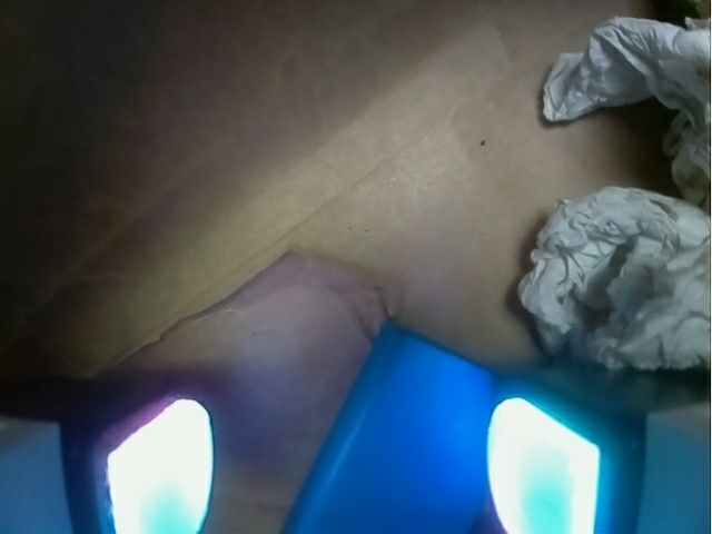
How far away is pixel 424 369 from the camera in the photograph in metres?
0.13

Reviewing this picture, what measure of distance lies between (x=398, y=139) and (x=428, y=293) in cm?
6.2

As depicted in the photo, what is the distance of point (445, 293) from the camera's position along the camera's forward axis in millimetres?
145

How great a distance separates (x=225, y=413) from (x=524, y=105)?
17.2 cm

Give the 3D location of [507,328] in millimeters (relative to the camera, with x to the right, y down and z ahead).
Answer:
(67, 22, 144)

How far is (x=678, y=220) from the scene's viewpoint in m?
0.10

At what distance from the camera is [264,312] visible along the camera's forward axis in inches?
5.58

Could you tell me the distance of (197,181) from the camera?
0.14 meters

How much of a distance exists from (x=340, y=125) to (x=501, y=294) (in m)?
0.09

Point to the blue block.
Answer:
[413, 446]

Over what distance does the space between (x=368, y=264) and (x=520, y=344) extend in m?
0.07

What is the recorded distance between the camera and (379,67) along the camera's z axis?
0.472ft

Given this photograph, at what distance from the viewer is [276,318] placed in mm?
141

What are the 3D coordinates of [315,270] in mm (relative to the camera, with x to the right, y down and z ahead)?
(-9, -1, 143)

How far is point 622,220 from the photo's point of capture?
0.370 ft
